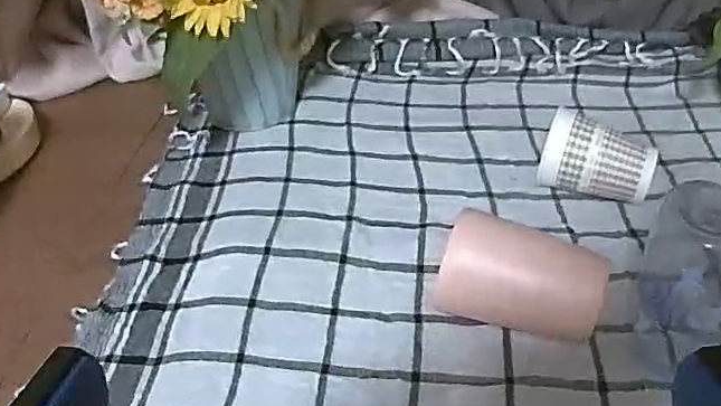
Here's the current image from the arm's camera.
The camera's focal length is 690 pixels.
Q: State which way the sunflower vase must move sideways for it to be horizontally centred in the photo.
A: right
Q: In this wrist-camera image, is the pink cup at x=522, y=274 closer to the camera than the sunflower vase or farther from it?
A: closer
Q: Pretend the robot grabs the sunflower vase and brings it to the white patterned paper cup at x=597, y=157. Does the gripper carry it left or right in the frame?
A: right
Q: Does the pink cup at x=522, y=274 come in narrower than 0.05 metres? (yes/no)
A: no
